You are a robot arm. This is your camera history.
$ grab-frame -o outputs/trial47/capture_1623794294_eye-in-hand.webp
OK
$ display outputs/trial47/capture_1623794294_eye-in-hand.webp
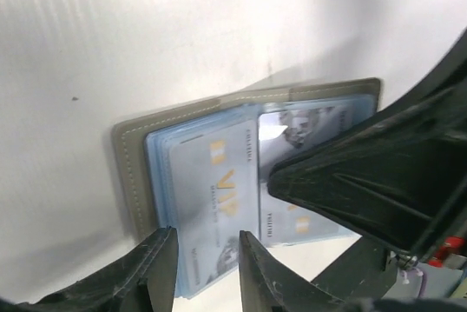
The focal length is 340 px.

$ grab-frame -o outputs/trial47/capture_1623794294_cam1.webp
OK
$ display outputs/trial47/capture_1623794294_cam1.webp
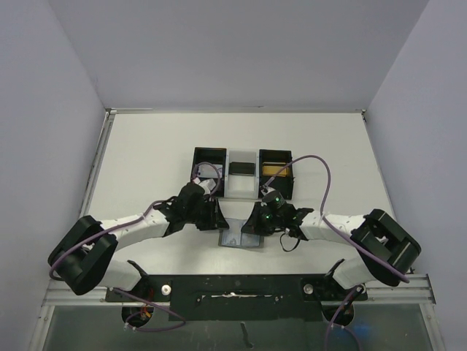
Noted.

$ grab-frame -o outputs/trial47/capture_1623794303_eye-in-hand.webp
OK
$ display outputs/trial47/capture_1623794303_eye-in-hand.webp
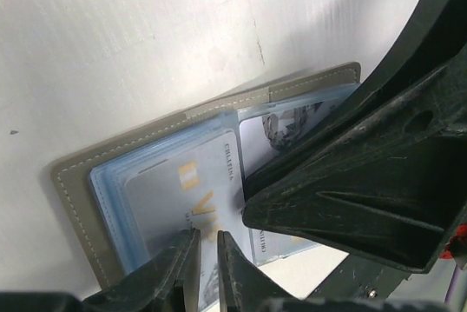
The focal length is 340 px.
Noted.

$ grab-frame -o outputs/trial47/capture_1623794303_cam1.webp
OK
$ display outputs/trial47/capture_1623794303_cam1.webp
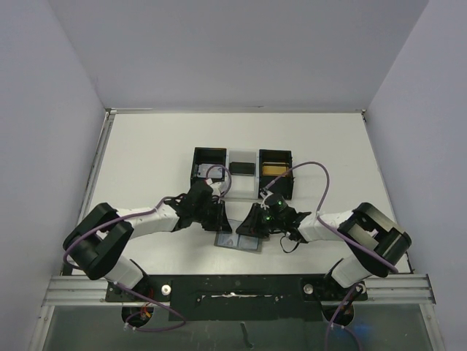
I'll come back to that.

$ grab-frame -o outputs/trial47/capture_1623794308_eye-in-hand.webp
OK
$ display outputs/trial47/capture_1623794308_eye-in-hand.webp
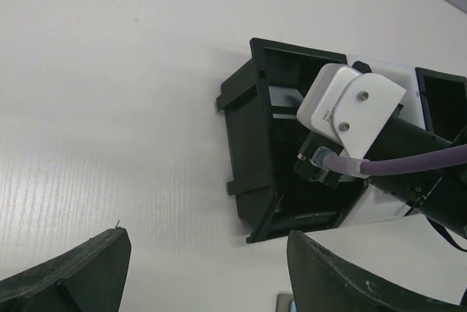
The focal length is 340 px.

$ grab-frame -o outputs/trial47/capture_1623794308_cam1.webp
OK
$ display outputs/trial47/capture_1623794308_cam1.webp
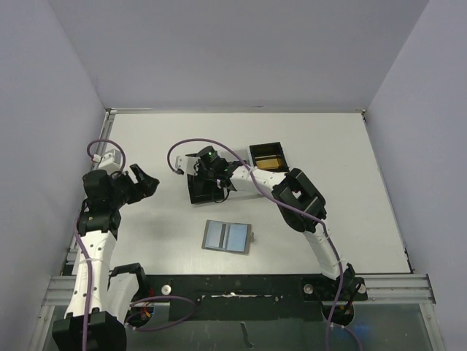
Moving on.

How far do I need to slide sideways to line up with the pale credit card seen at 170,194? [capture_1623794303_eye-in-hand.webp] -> Left 0.6in.
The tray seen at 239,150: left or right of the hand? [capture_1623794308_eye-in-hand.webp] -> Right.
